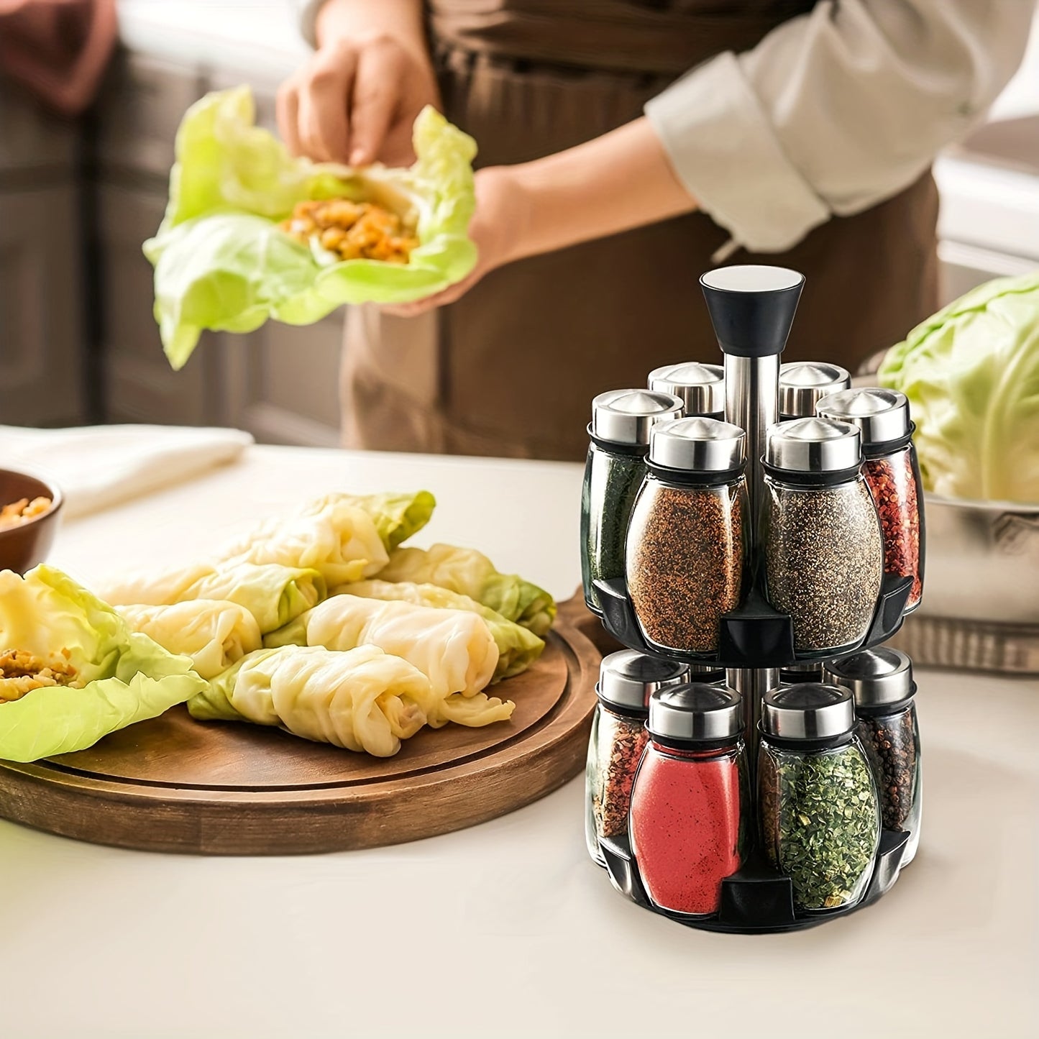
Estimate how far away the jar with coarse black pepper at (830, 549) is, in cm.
112.7
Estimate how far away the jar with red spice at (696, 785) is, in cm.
113.4
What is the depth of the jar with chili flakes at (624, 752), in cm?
117.1
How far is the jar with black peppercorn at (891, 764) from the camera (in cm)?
118.3
